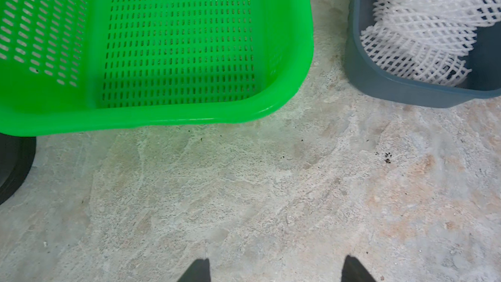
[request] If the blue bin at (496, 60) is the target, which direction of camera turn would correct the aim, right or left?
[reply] Right
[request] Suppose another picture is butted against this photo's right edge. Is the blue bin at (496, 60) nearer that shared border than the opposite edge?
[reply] Yes
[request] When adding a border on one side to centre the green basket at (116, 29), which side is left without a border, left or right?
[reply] Right
